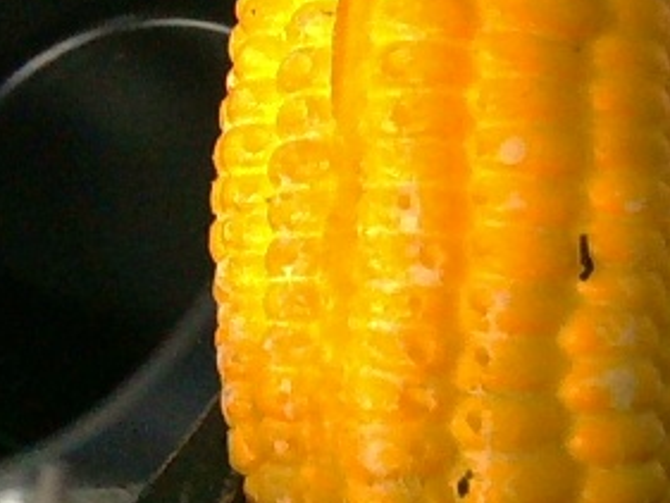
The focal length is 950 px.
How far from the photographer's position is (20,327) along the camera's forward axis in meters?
0.30

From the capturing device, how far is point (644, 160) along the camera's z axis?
0.07m

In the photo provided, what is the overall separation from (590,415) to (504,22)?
30mm

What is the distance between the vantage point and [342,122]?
7.3 cm

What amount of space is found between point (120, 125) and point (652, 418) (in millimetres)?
258

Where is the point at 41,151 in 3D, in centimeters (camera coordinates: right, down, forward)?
(-9.6, -3.3, 31.3)

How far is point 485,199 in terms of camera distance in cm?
6.9

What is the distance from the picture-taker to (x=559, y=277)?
0.227 feet

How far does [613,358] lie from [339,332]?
20 millimetres

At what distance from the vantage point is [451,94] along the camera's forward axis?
0.231 feet

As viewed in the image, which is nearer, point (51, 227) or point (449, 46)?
point (449, 46)

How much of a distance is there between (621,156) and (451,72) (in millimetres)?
14

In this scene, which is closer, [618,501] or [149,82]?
[618,501]

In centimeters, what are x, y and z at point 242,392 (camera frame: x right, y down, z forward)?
(-0.7, 1.1, 7.8)

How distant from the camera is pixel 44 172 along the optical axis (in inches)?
12.22

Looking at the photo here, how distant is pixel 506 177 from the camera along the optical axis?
6.9cm

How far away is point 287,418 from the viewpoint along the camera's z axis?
0.07 m

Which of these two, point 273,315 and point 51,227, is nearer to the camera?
point 273,315

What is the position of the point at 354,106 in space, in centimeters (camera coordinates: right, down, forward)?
(0.1, -1.1, 7.3)
